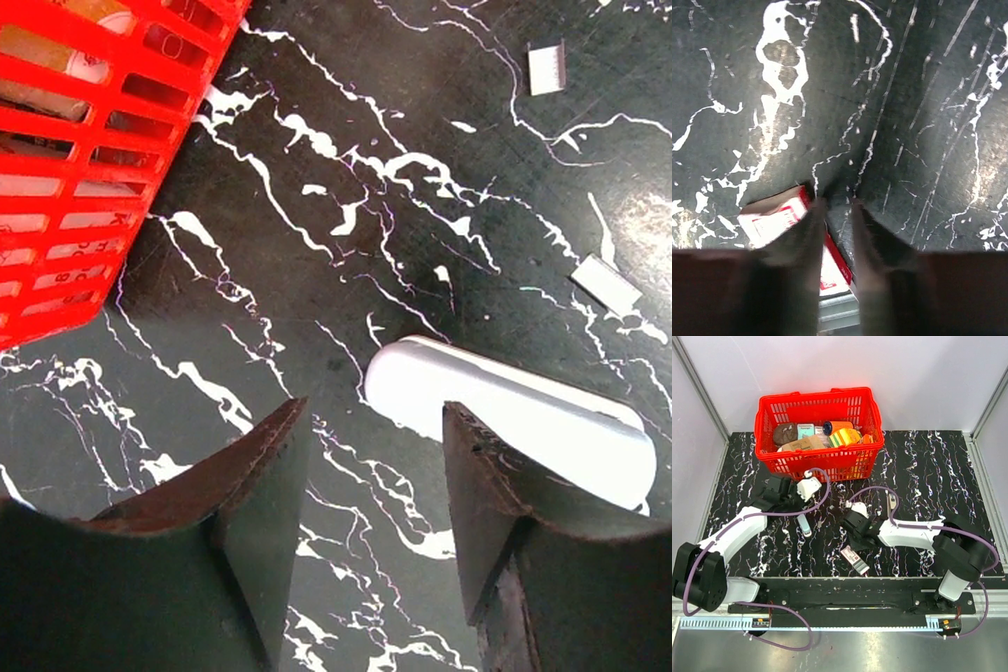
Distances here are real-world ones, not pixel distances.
The straight-line distance between the spot at 106,372 and the spot at 458,638 is 220mm.
The straight-line distance between the spot at 320,121 and the red basket at 16,280 is 136mm.
The real-world distance between the spot at 73,177 and the spot at 410,52 is approximately 139mm.
The depth of the spot at 106,372 exceeds that of the spot at 73,177 by 92mm.
